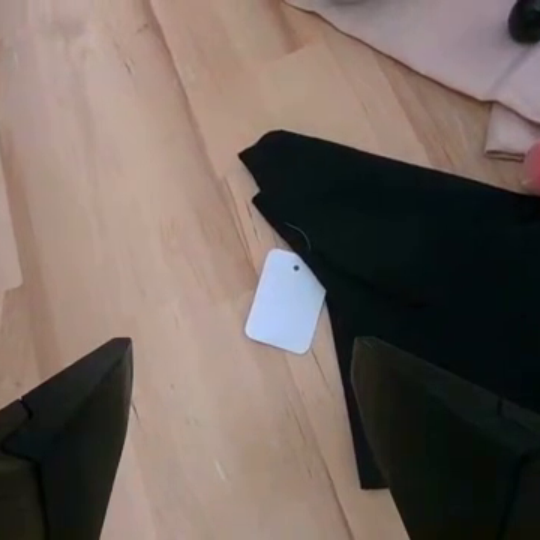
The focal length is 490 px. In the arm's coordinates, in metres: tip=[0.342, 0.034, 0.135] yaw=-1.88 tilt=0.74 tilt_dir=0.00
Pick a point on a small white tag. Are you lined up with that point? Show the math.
Small white tag: pixel (290, 293)
Where the gripper would land, going straight down: (307, 405)
Offset right in the picture ~ -0.005 m
Offset up in the picture ~ 0.058 m
Picture right, in the arm's axes = (cos(yaw), sin(yaw)) = (cos(-1.88), sin(-1.88)) = (-0.304, -0.953)
Picture up, in the arm's axes = (-sin(yaw), cos(yaw)) = (0.953, -0.304)
Move = offset right * picture right + offset up * picture up = -0.005 * (-0.304, -0.953) + 0.058 * (0.953, -0.304) = (0.057, -0.013) m
Target = tip + move = (0.342, 0.034) + (0.057, -0.013) = (0.399, 0.021) m
Length of the move = sqrt(0.057**2 + (-0.013)**2) = 0.058 m
Lined up (within 0.02 m)? 0.058 >= 0.02, so no
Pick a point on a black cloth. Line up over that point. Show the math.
Black cloth: pixel (524, 287)
Where the gripper would land, going straight down: (307, 405)
Offset right in the picture ~ 0.106 m
Offset up in the picture ~ 0.052 m
Picture right, in the arm's axes = (cos(yaw), sin(yaw)) = (cos(-1.88), sin(-1.88)) = (-0.304, -0.953)
Picture up, in the arm's axes = (-sin(yaw), cos(yaw)) = (0.953, -0.304)
Move = offset right * picture right + offset up * picture up = 0.106 * (-0.304, -0.953) + 0.052 * (0.953, -0.304) = (0.017, -0.117) m
Target = tip + move = (0.342, 0.034) + (0.017, -0.117) = (0.359, -0.083) m
Length of the move = sqrt(0.017**2 + (-0.117)**2) = 0.118 m
Lined up to begin with (within 0.02 m)? 0.118 >= 0.02, so no
